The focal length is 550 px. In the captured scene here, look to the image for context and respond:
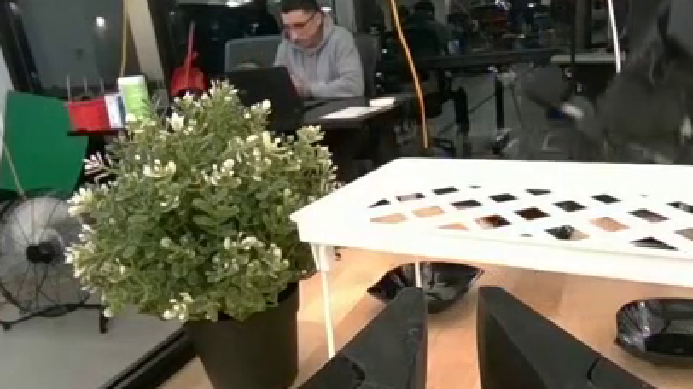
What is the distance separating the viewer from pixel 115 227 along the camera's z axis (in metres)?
0.322

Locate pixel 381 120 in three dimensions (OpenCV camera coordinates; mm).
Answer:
(161, -327, 2463)

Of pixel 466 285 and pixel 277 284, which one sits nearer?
pixel 277 284

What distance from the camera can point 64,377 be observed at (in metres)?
2.200

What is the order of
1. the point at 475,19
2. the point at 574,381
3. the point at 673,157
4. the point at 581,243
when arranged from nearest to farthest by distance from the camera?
the point at 574,381
the point at 581,243
the point at 673,157
the point at 475,19

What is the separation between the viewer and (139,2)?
418.4 centimetres

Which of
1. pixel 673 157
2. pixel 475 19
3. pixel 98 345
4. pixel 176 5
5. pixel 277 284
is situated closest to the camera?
pixel 277 284

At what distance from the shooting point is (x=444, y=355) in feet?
1.382

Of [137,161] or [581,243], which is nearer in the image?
[581,243]

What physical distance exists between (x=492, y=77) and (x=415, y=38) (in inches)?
21.89

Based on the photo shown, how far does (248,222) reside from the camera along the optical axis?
12.87 inches

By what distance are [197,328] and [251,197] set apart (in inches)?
4.35

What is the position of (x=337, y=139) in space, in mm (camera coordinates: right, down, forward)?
(-32, -231, 2352)

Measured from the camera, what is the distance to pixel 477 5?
3.446m

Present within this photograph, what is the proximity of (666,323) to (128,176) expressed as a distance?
1.221 ft

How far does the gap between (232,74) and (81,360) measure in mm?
1382

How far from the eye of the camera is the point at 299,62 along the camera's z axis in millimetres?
2749

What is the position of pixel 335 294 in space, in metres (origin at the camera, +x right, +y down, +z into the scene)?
(-0.010, 0.100, 0.551)

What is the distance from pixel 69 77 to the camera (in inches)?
179.59

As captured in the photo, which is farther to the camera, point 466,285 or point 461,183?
point 466,285

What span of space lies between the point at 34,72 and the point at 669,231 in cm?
524.2

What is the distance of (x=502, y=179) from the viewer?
35.1cm

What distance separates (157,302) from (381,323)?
10.83 inches
